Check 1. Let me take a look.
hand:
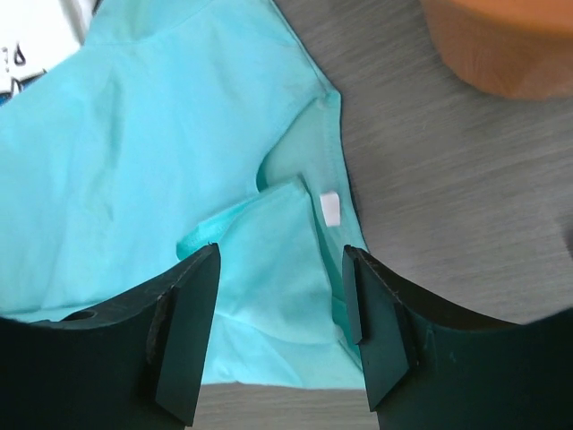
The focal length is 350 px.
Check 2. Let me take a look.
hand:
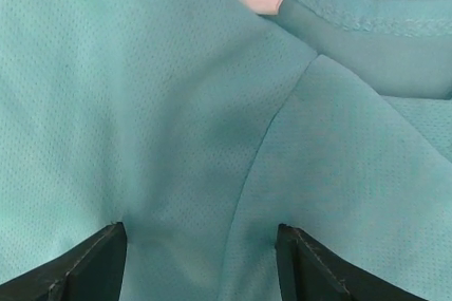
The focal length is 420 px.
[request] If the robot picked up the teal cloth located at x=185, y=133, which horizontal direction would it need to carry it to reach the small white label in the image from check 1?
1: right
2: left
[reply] 1
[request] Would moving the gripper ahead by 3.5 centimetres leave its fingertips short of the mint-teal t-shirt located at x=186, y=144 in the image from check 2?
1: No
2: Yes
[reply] 1
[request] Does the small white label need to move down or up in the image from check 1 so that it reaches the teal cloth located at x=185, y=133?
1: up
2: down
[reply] 1
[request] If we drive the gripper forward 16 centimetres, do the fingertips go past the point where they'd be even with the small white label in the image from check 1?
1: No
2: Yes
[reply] 2
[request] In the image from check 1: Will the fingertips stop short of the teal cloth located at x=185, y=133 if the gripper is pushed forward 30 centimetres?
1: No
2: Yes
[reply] 1
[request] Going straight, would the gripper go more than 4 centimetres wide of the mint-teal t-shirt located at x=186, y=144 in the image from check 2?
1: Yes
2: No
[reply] 2
